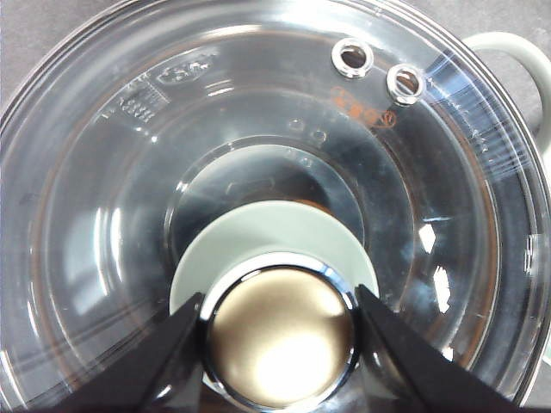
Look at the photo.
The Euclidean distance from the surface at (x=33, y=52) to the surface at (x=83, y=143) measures 6.2 inches.
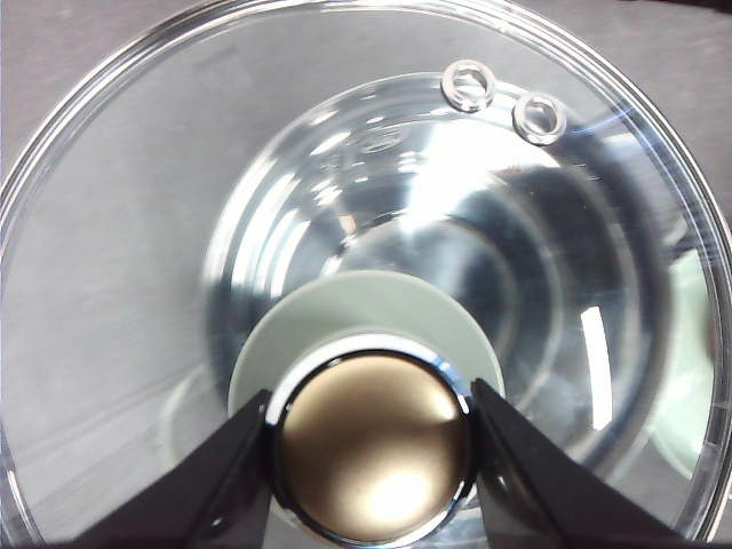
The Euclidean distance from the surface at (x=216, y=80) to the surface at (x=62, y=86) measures 4.5 inches.
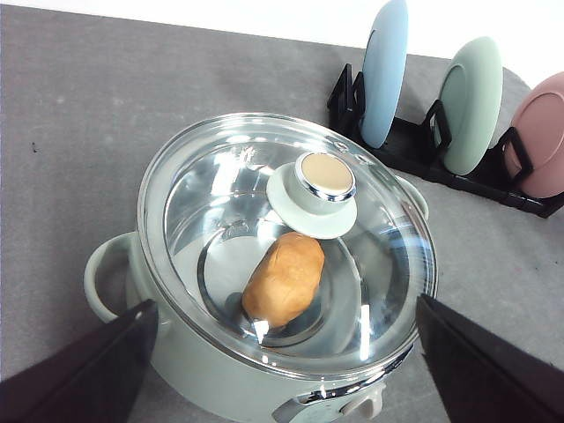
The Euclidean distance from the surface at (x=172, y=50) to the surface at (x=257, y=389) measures 21.9 inches.
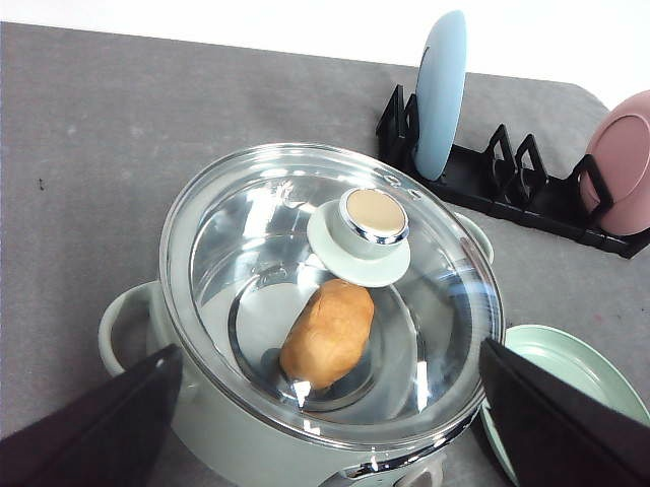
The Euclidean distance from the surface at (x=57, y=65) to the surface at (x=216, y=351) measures 19.6 inches.
